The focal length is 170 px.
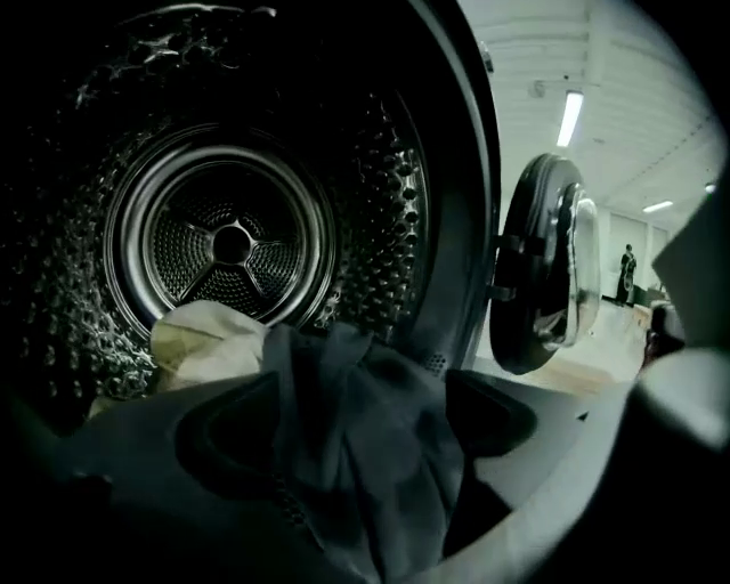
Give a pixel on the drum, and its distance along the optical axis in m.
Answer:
[229, 241], 0.344 m

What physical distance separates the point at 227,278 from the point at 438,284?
0.463 meters

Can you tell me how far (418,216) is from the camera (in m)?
0.318

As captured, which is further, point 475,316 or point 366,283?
point 366,283

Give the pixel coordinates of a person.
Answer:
(626, 275)

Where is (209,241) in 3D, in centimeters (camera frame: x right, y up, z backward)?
(-36.0, 11.6, -30.8)

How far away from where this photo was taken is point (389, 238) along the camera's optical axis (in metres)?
0.394

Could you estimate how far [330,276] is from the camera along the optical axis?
53.7cm

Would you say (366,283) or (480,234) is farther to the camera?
(366,283)

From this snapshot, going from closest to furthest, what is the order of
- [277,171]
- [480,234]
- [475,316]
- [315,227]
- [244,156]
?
[480,234], [475,316], [244,156], [277,171], [315,227]

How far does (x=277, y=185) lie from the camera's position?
15.40 inches

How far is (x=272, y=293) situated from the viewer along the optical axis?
0.455 m

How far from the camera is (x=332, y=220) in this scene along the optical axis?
0.496 meters

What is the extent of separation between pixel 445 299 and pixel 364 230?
305mm

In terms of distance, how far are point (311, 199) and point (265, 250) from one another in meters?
0.196

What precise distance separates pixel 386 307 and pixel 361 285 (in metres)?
0.103

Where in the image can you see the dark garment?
[365, 423]

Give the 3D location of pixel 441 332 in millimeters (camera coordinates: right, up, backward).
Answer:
(104, -56, -218)

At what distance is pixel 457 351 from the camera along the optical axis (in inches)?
8.14

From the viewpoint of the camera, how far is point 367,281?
0.454 meters
